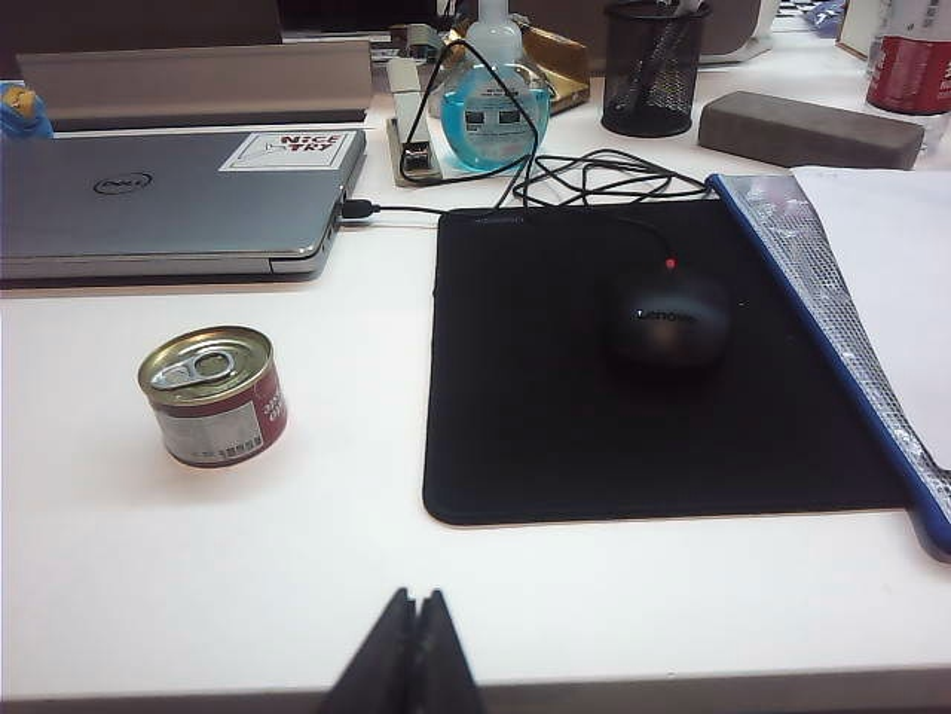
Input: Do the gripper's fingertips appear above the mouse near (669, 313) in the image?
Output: no
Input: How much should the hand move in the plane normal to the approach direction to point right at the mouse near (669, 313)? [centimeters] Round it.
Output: right: 9 / down: 7
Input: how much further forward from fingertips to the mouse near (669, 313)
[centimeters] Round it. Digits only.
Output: 22
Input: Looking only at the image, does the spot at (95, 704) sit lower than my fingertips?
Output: yes
